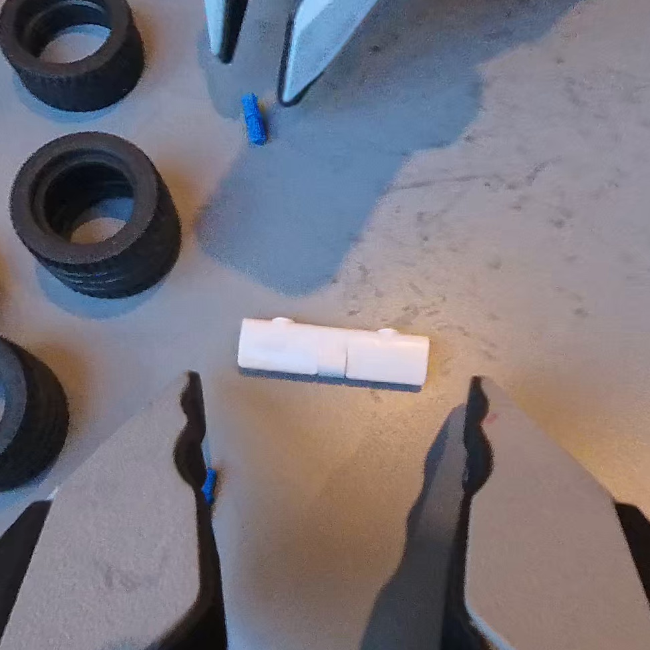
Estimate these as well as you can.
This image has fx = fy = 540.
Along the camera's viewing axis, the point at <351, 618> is 14 centimeters out.
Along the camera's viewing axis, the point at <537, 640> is 6 centimeters out.
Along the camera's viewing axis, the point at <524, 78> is 21 centimeters out.
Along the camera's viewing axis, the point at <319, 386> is 16 centimeters out.
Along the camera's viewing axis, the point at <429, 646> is 13 centimeters out.
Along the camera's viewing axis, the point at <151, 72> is 21 centimeters out.
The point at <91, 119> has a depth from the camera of 20 centimeters.
